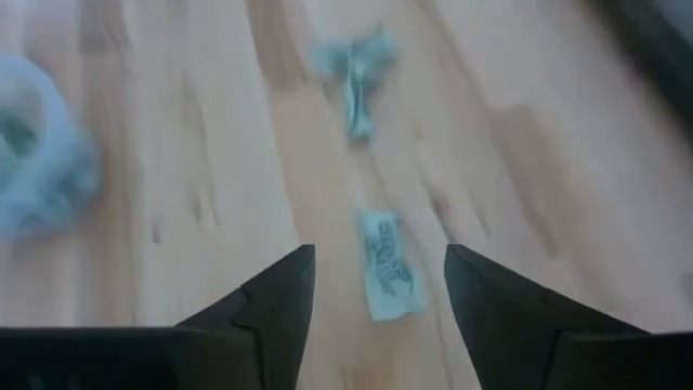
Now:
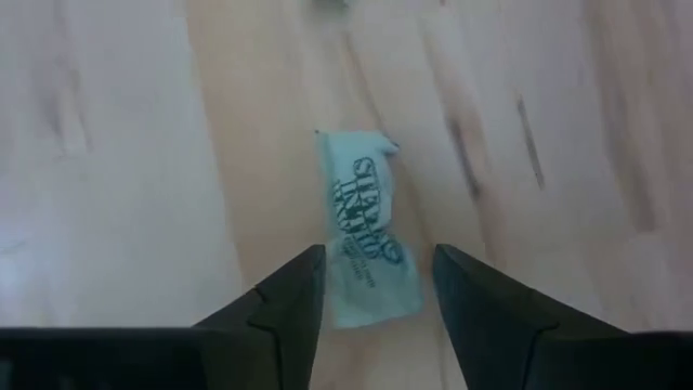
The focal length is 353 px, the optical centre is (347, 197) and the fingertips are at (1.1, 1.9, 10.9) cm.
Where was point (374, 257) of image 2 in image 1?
[393, 278]
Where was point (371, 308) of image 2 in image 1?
[394, 308]
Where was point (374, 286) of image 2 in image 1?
[394, 295]
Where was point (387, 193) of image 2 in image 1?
[398, 242]
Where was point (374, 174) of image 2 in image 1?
[390, 233]
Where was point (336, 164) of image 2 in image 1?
[368, 228]
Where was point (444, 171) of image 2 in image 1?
[432, 230]
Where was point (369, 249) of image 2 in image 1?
[390, 273]
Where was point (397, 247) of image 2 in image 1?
[407, 272]
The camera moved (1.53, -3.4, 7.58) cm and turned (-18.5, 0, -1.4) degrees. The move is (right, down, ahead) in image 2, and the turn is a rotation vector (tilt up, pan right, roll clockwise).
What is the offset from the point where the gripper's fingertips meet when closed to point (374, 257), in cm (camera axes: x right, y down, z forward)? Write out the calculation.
Match in image 1: (393, 278)
Lens distortion: small
With the camera's turn undone = (393, 278) rotated by (18.5, 0, 1.4) degrees = (391, 164)
Parallax in y = 164 - 257 = -93 px
Pixels from centre = 164 - 197 = -33 px
Depth = (focal length * move down - pixels from centre * move ahead) / parallax = (353 * (-3.4) - (-33) * 7.58) / (-93) = (-1200.2 - (-250.14)) / (-93) = -950.06 / (-93) = 10.2 cm
Right of the camera = (x - centre x) * depth / focal length = (374 - 347) * 10.2 / 353 = 0.8 cm
Down from the camera = (y - centre y) * depth / focal length = (257 - 197) * 10.2 / 353 = 1.7 cm
From the fingertips = (right, down, depth) - fingertips = (0.8, 1.7, 10.2) - (1.1, 1.9, 10.9) = (-0.3, -0.2, -0.7) cm
If I closed now, would that point be between the fingertips? yes
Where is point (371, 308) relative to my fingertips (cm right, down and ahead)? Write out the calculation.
Match in image 1: (394, 308)
Lens distortion: small
With the camera's turn undone = (394, 308) rotated by (18.5, 0, 1.4) degrees = (391, 192)
Parallax in y = 192 - 308 = -116 px
Pixels from centre = 192 - 197 = -5 px
Depth = (focal length * move down - pixels from centre * move ahead) / parallax = (353 * (-3.4) - (-5) * 7.58) / (-116) = (-1200.2 - (-37.9)) / (-116) = -1162.3 / (-116) = 10.0 cm
Right of the camera = (x - centre x) * depth / focal length = (371 - 347) * 10.0 / 353 = 0.7 cm
Down from the camera = (y - centre y) * depth / focal length = (308 - 197) * 10.0 / 353 = 3.1 cm
From the fingertips = (right, down, depth) - fingertips = (0.7, 3.1, 10.0) - (1.1, 1.9, 10.9) = (-0.4, 1.2, -0.9) cm
If I closed now, would that point be between the fingertips? yes
